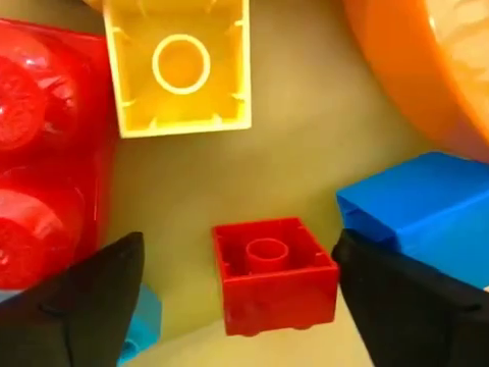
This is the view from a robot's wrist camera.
Reading the scene left to right like a line of text, which comes first, the red two-stud block seen at 279,271 or the blue block seen at 440,209?
Answer:
the red two-stud block
A bar sliding in from the right side of the image would reach which one last, the blue block seen at 440,209 or the red two-stud block seen at 279,271?
Answer:
the red two-stud block
